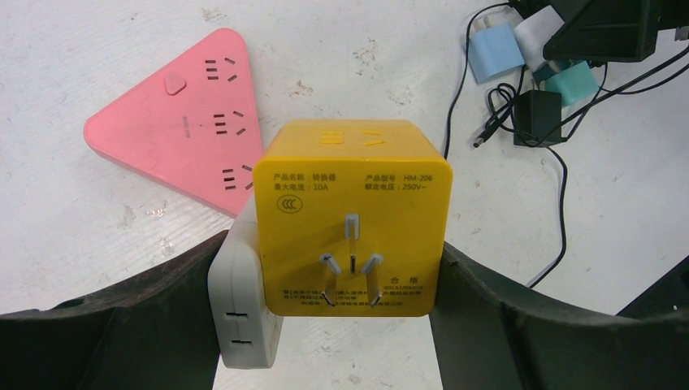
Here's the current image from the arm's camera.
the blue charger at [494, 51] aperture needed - 1.8 inches.
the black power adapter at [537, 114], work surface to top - 1.0 inches.
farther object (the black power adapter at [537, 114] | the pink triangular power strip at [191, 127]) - The black power adapter.
